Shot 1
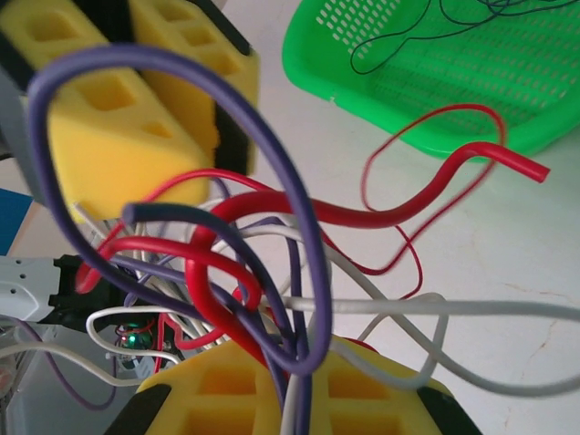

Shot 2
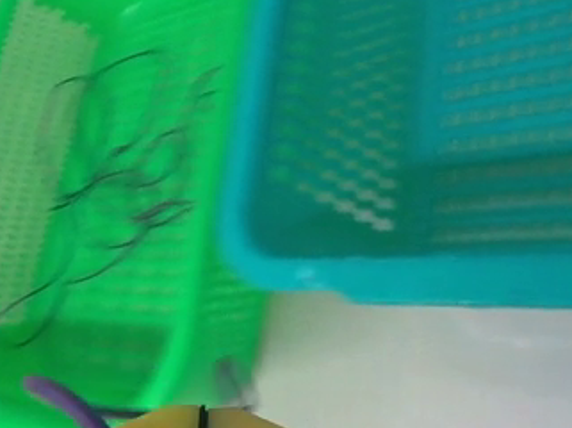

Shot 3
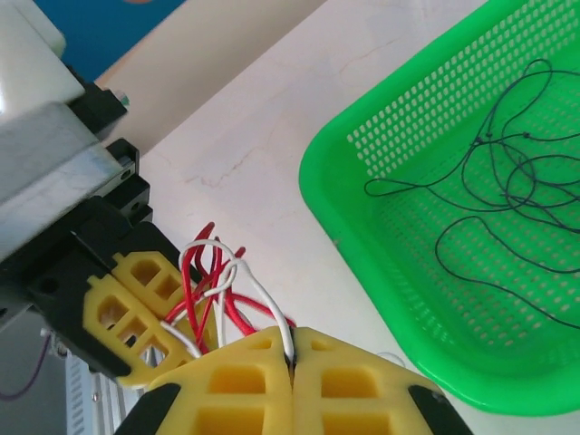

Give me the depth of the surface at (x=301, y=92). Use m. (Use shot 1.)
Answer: The range from the camera to the surface at (x=301, y=92) is 0.454 meters.
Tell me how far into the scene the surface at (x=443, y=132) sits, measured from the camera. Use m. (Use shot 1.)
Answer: The distance from the camera to the surface at (x=443, y=132) is 0.219 meters.
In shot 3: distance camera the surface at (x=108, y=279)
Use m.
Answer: The image puts the surface at (x=108, y=279) at a depth of 0.138 meters.
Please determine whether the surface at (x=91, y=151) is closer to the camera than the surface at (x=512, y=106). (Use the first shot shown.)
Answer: yes
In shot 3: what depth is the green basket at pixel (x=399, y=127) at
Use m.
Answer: In camera coordinates, the green basket at pixel (x=399, y=127) has a depth of 0.343 meters.
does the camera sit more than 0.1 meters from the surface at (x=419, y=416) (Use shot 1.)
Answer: no
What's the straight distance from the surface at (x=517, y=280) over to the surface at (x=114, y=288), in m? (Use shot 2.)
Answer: Between the surface at (x=517, y=280) and the surface at (x=114, y=288), the distance is 0.304 meters.
